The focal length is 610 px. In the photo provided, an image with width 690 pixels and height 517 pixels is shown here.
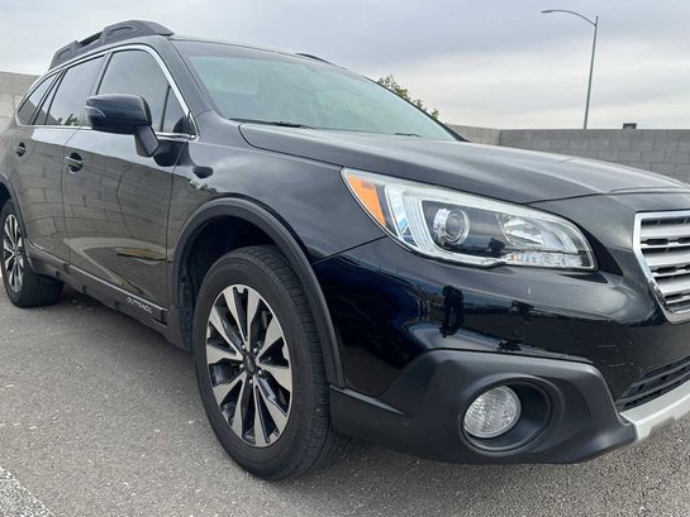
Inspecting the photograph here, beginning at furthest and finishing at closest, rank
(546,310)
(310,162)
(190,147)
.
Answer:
(190,147) > (310,162) > (546,310)

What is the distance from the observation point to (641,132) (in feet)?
39.6

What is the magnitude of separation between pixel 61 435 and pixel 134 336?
1.40 meters

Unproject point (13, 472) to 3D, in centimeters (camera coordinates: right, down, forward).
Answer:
(-126, 81, 234)

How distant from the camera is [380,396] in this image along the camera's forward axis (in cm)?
181

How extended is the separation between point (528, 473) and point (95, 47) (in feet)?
11.6

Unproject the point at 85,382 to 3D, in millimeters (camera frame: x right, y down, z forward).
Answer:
(-1365, 654, 3242)

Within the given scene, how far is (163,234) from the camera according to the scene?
2.63m

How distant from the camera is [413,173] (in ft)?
6.13

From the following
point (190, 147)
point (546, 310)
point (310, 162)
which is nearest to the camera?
point (546, 310)

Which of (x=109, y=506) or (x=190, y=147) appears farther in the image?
(x=190, y=147)

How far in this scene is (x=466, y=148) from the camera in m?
2.36

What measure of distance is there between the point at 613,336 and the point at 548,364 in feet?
0.69

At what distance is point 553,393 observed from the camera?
5.57 feet

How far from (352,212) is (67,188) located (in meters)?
2.28

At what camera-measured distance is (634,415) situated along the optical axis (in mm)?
1806

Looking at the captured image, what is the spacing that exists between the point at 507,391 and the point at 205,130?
159 centimetres

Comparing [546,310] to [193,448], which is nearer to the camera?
[546,310]

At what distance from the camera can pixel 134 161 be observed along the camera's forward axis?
9.32 feet

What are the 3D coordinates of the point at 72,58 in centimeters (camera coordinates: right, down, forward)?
(-183, -134, 416)

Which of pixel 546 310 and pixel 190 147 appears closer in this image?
pixel 546 310

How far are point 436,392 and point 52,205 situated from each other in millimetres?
2955

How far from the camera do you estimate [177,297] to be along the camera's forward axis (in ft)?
8.63
